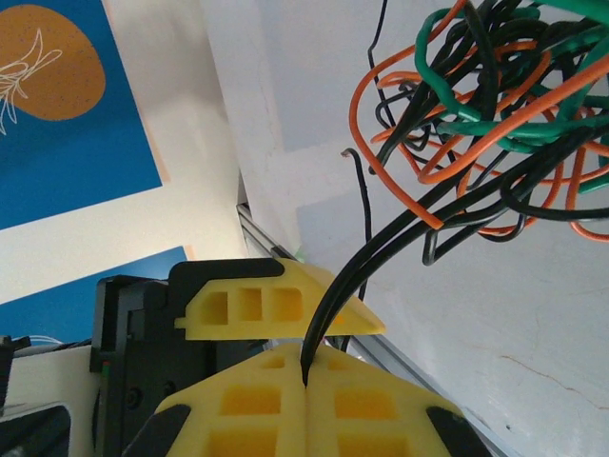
farther one between the point at (602, 316) and the point at (228, 219):
The point at (228, 219)
farther one between the point at (172, 90) and the point at (265, 267):
The point at (172, 90)
farther one between the point at (133, 435) and the point at (45, 258):
The point at (45, 258)
point-to-point distance the point at (602, 316)–the point at (500, 326):
56 mm
the point at (500, 326) camera distance:
195 mm
3D dist the point at (133, 435) to the point at (45, 258):
643 mm
the point at (265, 267) ↔ the point at (228, 219) distance:
652 mm
